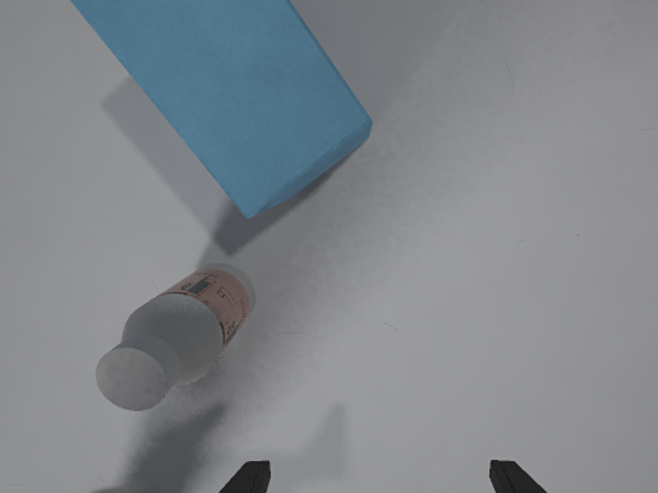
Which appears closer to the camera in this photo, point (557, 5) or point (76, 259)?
point (557, 5)

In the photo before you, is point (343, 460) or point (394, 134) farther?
point (343, 460)

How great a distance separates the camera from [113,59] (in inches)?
9.72

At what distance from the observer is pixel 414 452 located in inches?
11.24

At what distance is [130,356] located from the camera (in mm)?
165

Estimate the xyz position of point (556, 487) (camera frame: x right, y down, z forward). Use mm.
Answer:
(177, 188, 281)

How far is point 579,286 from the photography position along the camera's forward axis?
9.79 inches

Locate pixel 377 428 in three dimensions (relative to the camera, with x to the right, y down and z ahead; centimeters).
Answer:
(3.7, 13.7, 28.4)

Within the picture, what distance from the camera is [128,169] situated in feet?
0.852

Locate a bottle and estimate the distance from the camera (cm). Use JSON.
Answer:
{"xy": [175, 336], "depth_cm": 18.2}

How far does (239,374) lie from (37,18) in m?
0.250

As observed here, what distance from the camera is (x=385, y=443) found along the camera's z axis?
0.286 m

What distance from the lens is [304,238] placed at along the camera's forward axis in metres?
0.259

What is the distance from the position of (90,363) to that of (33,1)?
23.0 cm

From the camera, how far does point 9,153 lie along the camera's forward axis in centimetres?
26.5

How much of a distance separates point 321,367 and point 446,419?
0.334ft

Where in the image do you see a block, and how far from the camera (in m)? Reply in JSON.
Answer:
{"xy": [225, 69], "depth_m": 0.148}

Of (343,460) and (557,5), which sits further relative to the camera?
(343,460)

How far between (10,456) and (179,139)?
0.287m
